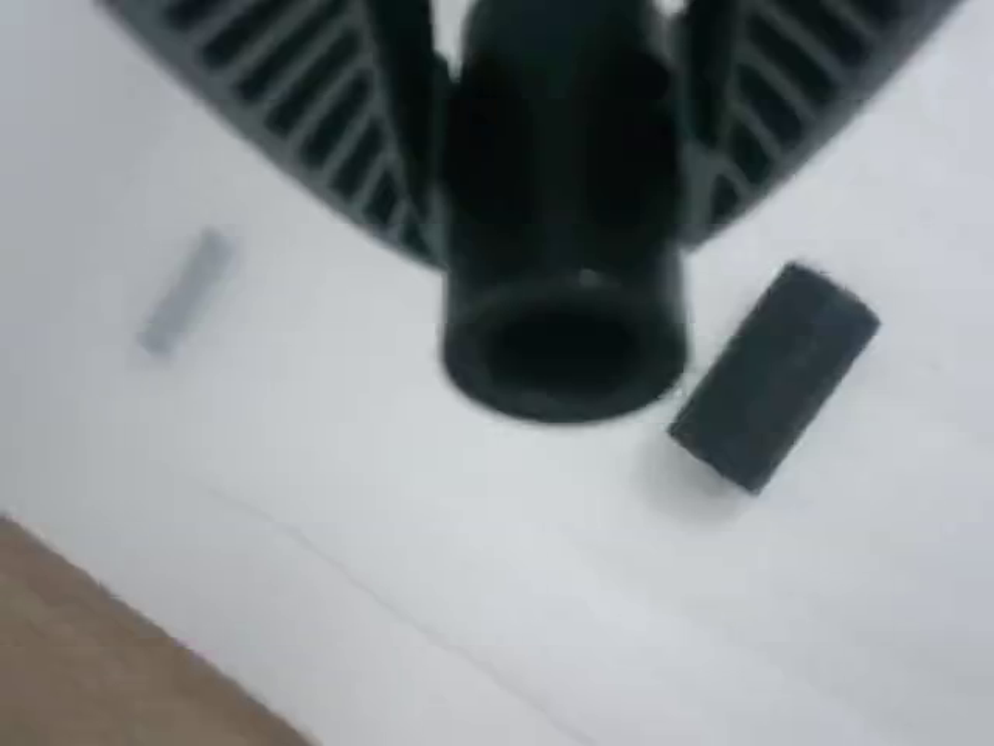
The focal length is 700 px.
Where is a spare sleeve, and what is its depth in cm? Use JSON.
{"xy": [774, 378], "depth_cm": 22.3}
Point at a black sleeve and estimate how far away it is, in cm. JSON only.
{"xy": [563, 188], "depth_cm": 8.1}
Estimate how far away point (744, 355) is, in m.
0.225
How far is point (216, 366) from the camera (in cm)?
25.3
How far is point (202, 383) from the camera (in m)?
0.253
